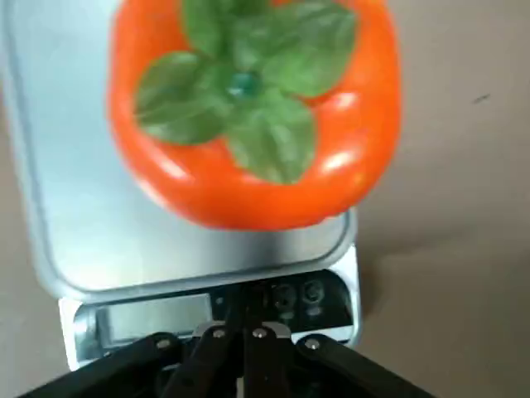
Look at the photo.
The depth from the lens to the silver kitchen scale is 14.2 cm.
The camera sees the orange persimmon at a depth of 7.8 cm.
